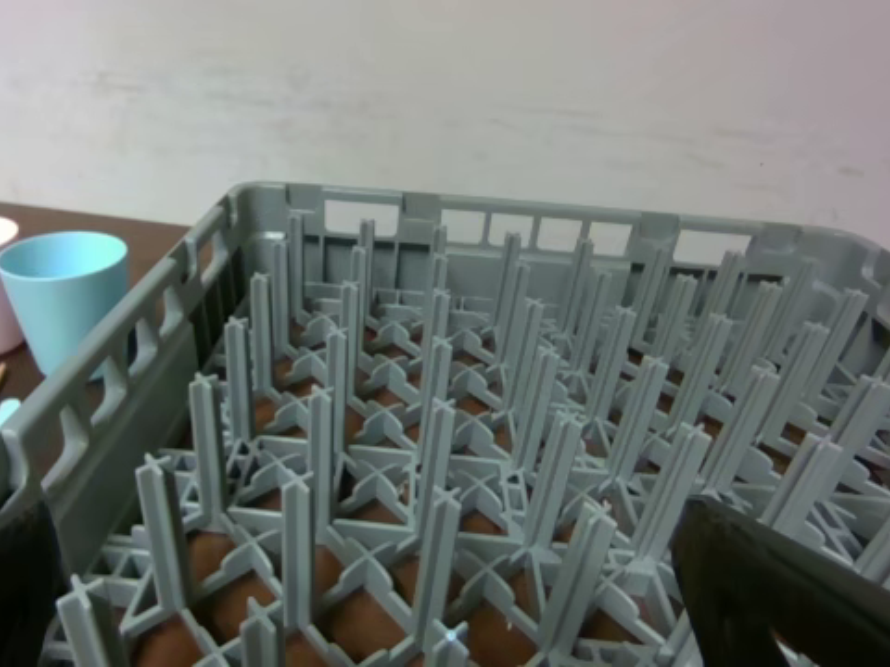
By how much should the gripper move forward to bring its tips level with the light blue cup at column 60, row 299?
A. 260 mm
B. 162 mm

A.

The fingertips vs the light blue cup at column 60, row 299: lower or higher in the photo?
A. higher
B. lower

B.

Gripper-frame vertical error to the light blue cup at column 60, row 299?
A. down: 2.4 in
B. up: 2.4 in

A.

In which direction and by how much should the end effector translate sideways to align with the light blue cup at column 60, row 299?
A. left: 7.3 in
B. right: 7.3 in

A.

